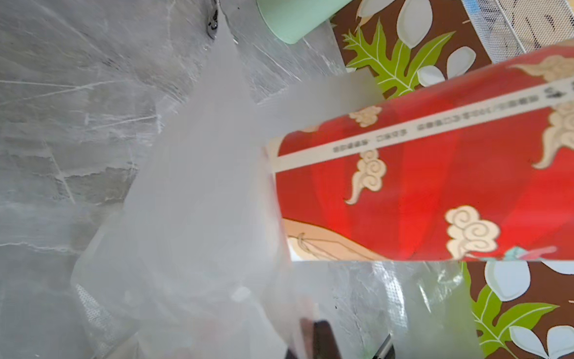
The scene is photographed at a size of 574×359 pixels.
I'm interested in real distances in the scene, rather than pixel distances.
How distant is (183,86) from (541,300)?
696 mm

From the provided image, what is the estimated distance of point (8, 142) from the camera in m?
0.259

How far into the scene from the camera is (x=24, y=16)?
0.285m

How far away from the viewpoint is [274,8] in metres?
0.512

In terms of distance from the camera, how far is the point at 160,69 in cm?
36.7

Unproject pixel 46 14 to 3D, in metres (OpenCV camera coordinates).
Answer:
(-0.211, -0.137, 0.297)

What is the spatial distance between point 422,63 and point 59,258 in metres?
0.663

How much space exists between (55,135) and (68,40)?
0.291 ft

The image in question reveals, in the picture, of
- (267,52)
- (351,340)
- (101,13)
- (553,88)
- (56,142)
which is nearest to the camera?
(553,88)

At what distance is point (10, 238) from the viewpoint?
0.811 feet

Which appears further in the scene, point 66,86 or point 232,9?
point 232,9

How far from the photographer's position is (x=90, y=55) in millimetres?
316

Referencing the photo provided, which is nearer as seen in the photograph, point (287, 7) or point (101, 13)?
point (101, 13)

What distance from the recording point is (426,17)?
0.637m

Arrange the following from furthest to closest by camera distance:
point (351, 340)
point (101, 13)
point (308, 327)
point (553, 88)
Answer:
point (351, 340) → point (101, 13) → point (308, 327) → point (553, 88)

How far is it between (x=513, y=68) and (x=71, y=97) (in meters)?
0.330

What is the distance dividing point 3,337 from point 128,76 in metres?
0.221

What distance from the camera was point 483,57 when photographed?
58.2cm

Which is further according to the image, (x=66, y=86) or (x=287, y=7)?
(x=287, y=7)

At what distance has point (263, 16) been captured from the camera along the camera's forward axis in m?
0.528

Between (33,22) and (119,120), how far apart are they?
99 millimetres

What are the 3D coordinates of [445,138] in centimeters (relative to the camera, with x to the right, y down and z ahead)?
(4.2, -1.0, 8.4)

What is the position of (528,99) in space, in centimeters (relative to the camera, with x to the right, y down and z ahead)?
(5.7, -1.7, 7.2)
